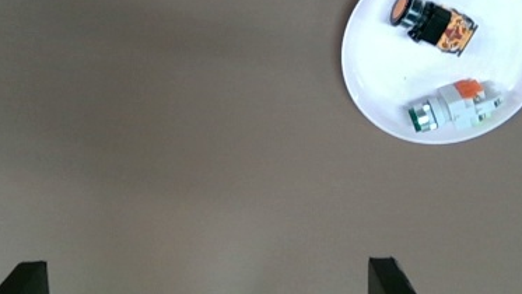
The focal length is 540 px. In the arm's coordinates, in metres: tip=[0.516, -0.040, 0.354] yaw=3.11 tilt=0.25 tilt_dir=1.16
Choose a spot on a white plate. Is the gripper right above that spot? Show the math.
White plate: at (391, 70)
Where the gripper would land: (264, 4)
Offset right in the picture ~ 0.120 m
Offset up in the picture ~ -0.061 m
Picture right, in the arm's axes = (cos(yaw), sin(yaw)) = (cos(3.11), sin(3.11)) = (-1.000, 0.032)
Picture up, in the arm's axes = (-sin(yaw), cos(yaw)) = (-0.032, -1.000)
Move = offset right * picture right + offset up * picture up = 0.120 * (-1.000, 0.032) + (-0.061) * (-0.032, -1.000) = (-0.118, 0.065) m
New position = tip + move = (0.516, -0.040) + (-0.118, 0.065) = (0.398, 0.025) m
Length of the move = sqrt((-0.118)**2 + 0.065**2) = 0.135 m
Lined up (within 0.02 m)? 0.135 >= 0.02, so no
